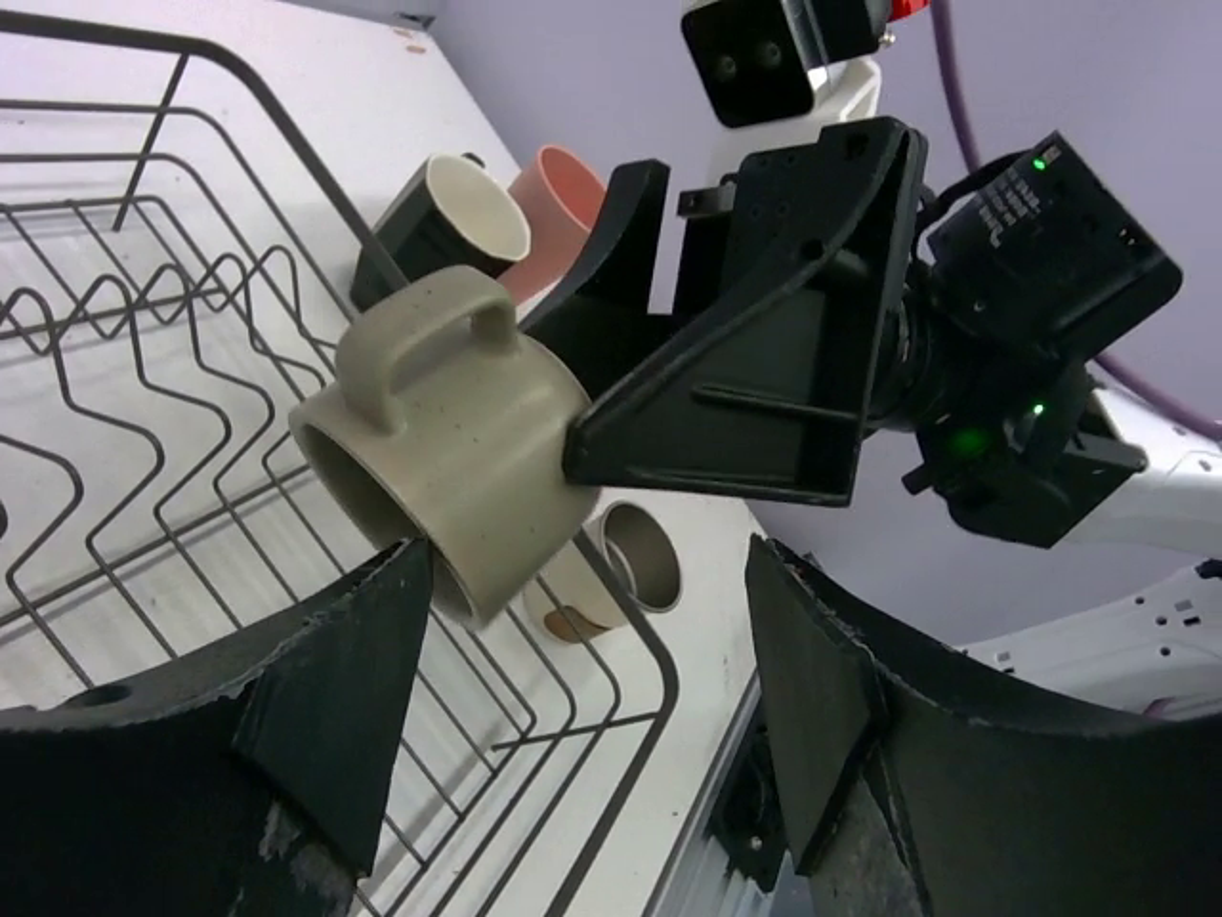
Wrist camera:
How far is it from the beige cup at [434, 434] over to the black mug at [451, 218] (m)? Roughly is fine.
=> Approximately 0.33 metres.
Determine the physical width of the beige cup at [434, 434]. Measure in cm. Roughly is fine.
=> 7 centimetres wide.
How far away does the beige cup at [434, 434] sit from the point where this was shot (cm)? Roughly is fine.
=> Somewhere near 15 centimetres.
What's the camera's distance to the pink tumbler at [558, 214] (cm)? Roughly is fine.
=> It's about 53 centimetres away.
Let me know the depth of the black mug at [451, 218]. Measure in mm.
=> 444 millimetres or so.
